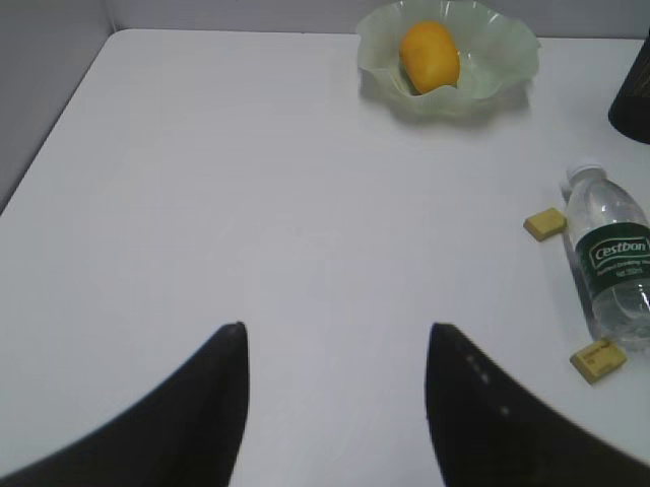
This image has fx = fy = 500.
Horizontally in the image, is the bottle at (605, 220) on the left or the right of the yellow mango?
Right

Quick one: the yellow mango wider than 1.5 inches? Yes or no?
Yes

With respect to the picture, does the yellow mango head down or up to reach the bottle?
Down

